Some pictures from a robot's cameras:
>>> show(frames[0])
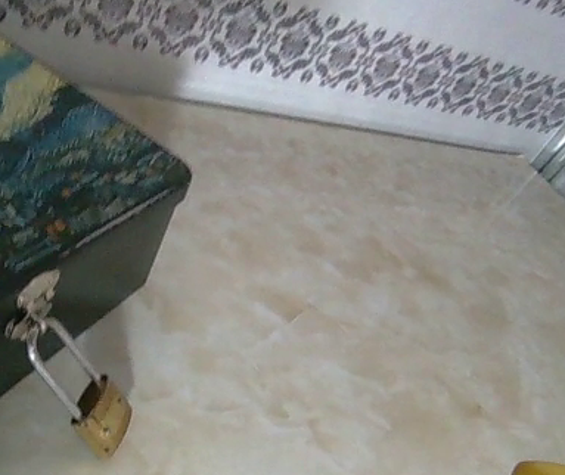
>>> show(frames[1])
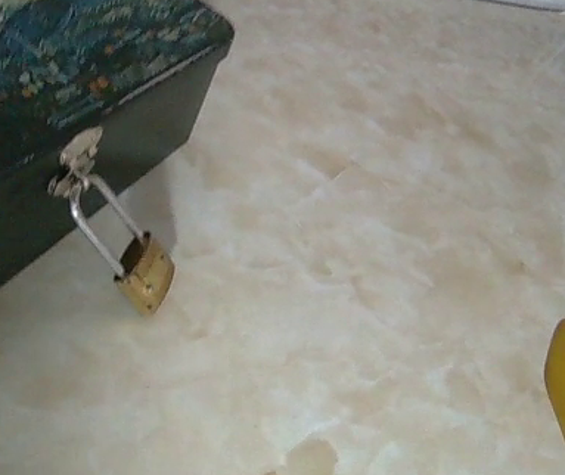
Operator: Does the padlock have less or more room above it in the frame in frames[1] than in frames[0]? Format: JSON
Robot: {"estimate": "less"}
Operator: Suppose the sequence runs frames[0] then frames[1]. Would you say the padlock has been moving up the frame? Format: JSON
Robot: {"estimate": "yes"}
